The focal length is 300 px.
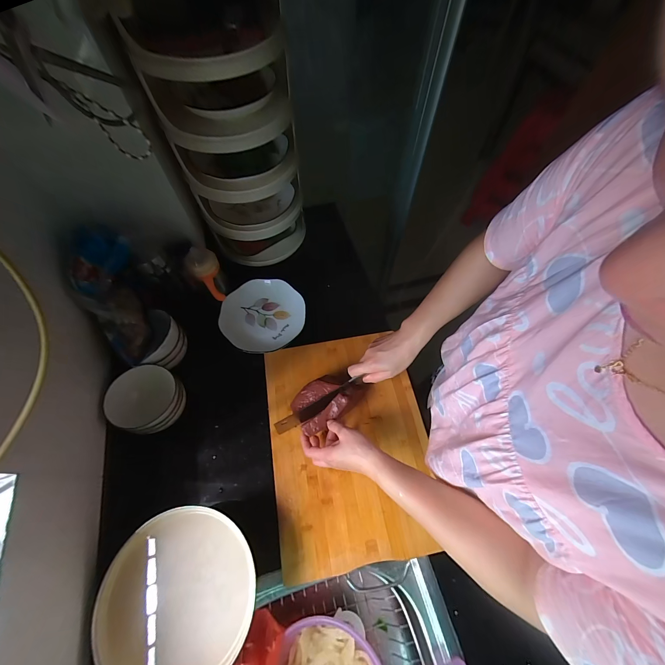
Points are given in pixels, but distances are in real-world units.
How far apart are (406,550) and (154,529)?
382mm

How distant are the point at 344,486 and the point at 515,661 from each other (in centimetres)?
33.5

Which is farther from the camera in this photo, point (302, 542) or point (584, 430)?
point (302, 542)

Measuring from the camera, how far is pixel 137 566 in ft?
1.322

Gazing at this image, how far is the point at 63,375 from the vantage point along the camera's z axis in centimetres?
46.0

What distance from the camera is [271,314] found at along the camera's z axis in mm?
698

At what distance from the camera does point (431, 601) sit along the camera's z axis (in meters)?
0.471

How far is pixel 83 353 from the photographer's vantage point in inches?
19.16

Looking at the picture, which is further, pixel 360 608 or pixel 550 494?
pixel 360 608

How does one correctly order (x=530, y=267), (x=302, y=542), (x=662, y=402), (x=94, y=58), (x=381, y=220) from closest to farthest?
1. (x=662, y=402)
2. (x=530, y=267)
3. (x=94, y=58)
4. (x=302, y=542)
5. (x=381, y=220)

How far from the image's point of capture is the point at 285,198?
0.722 metres

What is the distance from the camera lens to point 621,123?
219 millimetres

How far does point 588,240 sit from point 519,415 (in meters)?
0.157

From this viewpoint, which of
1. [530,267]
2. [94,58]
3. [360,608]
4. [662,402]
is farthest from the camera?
[360,608]

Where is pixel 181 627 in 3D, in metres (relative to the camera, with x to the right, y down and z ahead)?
(-0.194, 0.380, 0.381)

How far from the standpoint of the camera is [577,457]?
0.218 meters

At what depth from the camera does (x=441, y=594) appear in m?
0.470

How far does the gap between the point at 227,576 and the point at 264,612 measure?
154mm

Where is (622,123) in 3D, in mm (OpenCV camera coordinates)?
(215, -154, 218)

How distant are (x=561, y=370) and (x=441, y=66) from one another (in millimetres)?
892

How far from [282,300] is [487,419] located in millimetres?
518

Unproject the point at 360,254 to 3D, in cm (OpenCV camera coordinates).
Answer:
(12.7, -36.0, 135.6)

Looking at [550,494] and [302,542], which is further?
[302,542]
